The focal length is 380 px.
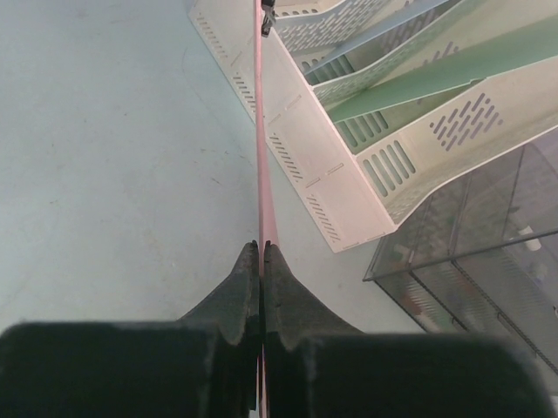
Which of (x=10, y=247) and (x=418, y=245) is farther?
(x=418, y=245)

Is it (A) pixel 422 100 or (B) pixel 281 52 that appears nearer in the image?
(B) pixel 281 52

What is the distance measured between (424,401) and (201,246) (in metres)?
0.324

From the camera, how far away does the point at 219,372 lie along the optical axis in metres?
0.038

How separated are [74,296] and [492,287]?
0.372m

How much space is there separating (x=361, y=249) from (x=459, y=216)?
0.381 ft

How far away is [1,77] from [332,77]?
395 millimetres

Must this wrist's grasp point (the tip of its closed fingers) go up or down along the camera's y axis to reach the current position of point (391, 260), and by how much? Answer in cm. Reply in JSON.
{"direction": "down", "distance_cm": 4.3}

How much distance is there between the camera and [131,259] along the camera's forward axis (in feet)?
0.993

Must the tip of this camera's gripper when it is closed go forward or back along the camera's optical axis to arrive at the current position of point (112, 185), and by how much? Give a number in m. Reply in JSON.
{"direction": "forward", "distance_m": 0.165}

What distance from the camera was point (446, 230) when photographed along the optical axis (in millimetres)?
406

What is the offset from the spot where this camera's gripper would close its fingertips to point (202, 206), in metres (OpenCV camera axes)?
(-0.066, -0.019, 0.208)

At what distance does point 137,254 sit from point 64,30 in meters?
0.220

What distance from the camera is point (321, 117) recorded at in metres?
0.375

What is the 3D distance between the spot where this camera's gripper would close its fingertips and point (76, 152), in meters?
0.235

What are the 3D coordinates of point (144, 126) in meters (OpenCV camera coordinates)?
(-0.127, -0.078, 0.350)

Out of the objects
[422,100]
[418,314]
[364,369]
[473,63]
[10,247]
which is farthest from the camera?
[422,100]

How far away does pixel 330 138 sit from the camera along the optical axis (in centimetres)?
37.7

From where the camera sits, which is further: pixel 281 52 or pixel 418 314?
pixel 418 314

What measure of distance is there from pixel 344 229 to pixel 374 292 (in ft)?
0.316

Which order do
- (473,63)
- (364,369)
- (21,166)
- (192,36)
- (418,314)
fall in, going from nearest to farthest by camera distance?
1. (364,369)
2. (21,166)
3. (473,63)
4. (192,36)
5. (418,314)

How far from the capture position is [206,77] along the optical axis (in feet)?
1.360

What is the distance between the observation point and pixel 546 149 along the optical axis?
390 millimetres

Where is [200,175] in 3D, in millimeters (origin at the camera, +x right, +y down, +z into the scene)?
(-77, -33, 368)

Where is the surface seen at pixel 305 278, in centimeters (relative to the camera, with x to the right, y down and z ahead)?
(2.8, 7.3, 39.9)

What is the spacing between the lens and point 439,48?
0.508m

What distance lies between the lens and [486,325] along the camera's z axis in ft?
1.353
